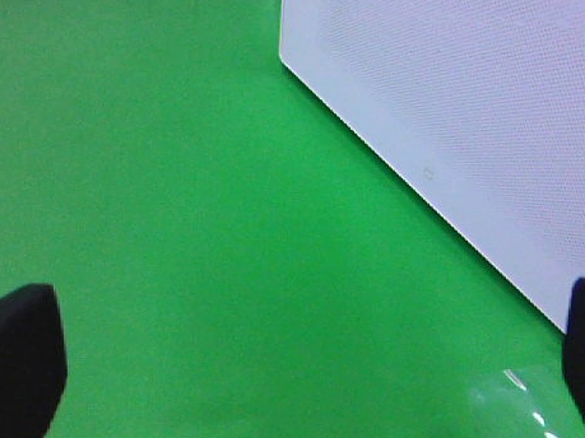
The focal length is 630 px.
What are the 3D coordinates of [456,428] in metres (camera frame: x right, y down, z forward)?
(0.095, 0.120, 0.372)

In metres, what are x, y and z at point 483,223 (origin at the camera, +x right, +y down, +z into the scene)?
(0.128, 0.003, 0.418)

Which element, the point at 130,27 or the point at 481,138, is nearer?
the point at 481,138

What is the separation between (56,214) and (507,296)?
12.39 inches

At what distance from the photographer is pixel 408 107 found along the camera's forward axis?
425mm

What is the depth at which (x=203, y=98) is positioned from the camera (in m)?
0.528

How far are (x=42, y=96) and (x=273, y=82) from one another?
0.190 m

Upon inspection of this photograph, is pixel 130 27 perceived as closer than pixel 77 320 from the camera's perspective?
No

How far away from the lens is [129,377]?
1.255 ft

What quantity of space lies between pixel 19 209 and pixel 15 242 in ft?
0.093

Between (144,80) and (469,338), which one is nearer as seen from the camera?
(469,338)

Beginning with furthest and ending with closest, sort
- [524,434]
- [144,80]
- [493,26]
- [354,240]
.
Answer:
[144,80], [354,240], [524,434], [493,26]

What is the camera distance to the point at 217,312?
40.9cm

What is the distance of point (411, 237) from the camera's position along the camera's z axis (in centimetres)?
45.1

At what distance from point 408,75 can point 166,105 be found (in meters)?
0.214

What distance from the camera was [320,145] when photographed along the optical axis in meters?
0.502

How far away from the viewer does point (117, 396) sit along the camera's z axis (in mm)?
376

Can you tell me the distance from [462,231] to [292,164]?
13.8 centimetres

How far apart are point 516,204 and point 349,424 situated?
0.536 feet

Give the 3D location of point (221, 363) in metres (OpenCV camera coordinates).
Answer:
(-0.042, 0.086, 0.389)

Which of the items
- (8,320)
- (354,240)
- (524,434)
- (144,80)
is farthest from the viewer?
(144,80)

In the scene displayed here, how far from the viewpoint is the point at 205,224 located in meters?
0.450

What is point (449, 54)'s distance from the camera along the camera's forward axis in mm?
367
